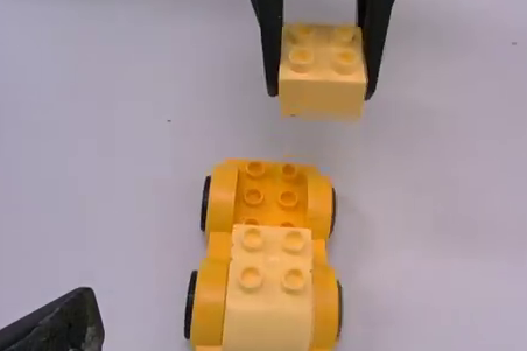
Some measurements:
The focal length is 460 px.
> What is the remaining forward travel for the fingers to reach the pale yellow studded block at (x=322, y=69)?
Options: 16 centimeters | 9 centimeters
9 centimeters
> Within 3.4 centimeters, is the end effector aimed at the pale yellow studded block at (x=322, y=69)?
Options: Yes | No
Yes
